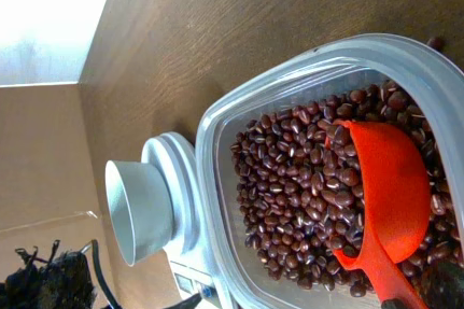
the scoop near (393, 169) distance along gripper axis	3.4 centimetres
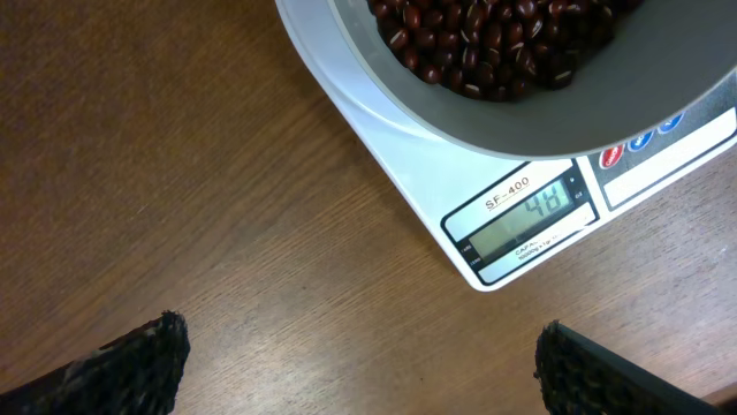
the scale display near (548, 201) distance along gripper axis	9.4 centimetres
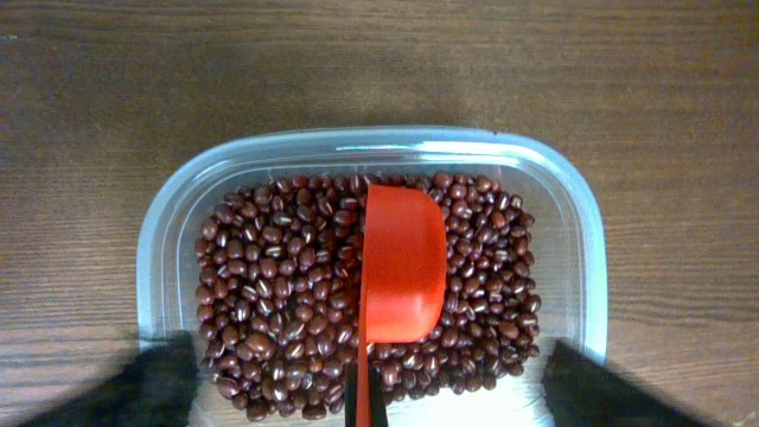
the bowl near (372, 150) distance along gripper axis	5.8 centimetres
